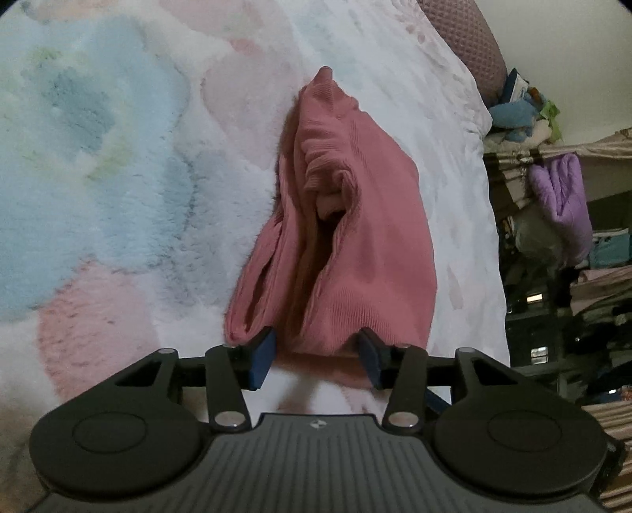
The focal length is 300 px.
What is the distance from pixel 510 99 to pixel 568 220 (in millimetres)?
878

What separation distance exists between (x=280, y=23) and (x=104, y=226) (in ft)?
0.876

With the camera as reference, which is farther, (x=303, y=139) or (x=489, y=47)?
(x=489, y=47)

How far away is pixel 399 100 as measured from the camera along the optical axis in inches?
19.64

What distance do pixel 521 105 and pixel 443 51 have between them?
0.759m

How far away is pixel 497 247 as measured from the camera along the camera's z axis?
37.93 inches

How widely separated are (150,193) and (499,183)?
1889mm

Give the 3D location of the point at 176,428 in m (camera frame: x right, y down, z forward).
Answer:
(-0.032, 0.037, 0.054)

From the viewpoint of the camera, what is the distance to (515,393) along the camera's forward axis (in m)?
0.062

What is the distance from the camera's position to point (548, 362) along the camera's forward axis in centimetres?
199.8

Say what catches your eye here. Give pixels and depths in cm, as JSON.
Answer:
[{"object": "fluffy floral blanket", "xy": [118, 157], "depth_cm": 11.2}, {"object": "pink ribbed garment", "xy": [355, 245], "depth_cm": 16.3}, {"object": "pink pillow", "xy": [462, 35], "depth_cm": 119.3}, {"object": "purple cloth", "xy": [560, 205], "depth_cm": 119.5}]

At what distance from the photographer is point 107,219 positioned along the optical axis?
0.103m

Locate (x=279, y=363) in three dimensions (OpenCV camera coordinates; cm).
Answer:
(-2.1, 5.5, 15.8)

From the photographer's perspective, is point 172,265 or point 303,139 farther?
point 303,139

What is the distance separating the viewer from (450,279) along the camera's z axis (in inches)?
19.26

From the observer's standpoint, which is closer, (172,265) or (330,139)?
(172,265)

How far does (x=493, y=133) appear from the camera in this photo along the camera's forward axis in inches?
62.75

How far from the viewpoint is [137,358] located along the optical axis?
93mm
